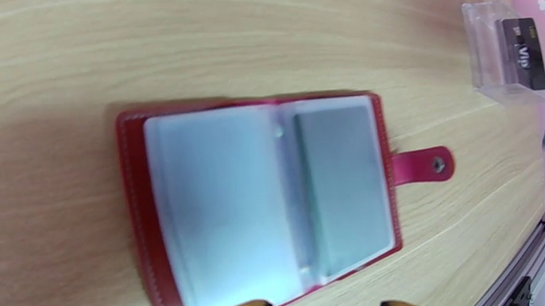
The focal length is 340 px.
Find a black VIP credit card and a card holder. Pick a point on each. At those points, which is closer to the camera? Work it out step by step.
Black VIP credit card: pixel (519, 42), depth ≈ 31.8 cm
Card holder: pixel (265, 197), depth ≈ 15.2 cm
Depths: 15.2 < 31.8
Answer: card holder
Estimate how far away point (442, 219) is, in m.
0.255
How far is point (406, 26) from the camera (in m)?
0.249
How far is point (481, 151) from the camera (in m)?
0.311
